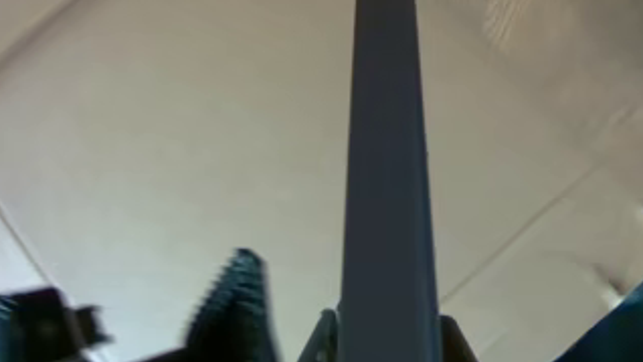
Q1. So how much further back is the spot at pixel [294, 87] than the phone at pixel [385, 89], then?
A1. 80.8 centimeters

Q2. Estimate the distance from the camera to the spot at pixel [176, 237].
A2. 93.0 centimeters

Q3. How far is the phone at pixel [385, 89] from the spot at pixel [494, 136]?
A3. 80.9 centimeters

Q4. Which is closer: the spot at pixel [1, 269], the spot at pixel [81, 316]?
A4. The spot at pixel [81, 316]

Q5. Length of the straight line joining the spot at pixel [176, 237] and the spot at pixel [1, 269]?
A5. 24.2 centimeters

